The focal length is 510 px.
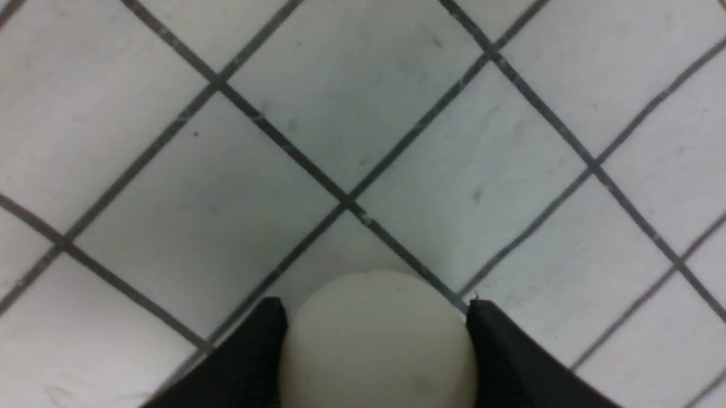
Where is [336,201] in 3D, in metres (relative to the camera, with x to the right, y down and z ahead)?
(-0.007, -0.002, 0.117)

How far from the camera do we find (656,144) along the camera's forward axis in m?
0.13

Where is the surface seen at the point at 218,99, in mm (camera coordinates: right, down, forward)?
(-31, -24, 109)

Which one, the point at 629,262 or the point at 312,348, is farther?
the point at 629,262

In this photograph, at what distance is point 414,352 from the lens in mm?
96

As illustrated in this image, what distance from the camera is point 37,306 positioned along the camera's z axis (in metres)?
0.11

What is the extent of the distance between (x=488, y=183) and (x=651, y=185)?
0.04m

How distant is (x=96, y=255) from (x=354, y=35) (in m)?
0.07

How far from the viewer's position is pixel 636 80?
12.3 cm

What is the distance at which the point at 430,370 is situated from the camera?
0.10 meters

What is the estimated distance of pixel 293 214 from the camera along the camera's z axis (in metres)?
0.12

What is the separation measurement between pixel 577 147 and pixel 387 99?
0.158 feet

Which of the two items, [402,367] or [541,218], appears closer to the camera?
[402,367]

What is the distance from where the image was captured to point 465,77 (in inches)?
4.56

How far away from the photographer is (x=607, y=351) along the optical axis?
0.14m

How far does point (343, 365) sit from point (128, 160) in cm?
6.2

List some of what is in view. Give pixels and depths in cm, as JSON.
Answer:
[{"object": "white checkered tablecloth", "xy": [170, 187], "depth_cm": 11.1}]
